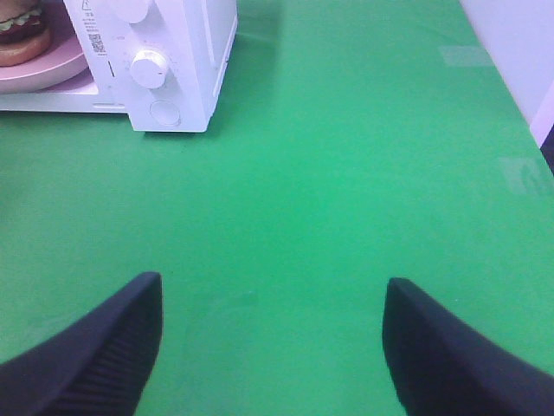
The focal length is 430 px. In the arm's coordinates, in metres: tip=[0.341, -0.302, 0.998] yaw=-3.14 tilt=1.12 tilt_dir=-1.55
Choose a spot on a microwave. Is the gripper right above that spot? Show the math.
Microwave: at (174, 52)
Spot straight below the gripper: below the image
Gap right in the image: about -0.103 m
Gap up in the image: about 0.352 m
Image right, in the arm's axes = (cos(yaw), sin(yaw)) = (cos(-3.14), sin(-3.14)) = (-1.000, -0.002)
Image up, in the arm's axes = (-sin(yaw), cos(yaw)) = (0.002, -1.000)
Move = gap right * image right + gap up * image up = -0.103 * (-1.000, -0.002) + 0.352 * (0.002, -1.000) = (0.104, -0.352) m
New position = tip + move = (0.341, -0.302) + (0.104, -0.352) = (0.445, -0.654) m
Length of the move = sqrt(0.104^2 + (-0.352)^2) = 0.367 m
Lined up (within 0.02 m)? 0.367 >= 0.02, so no
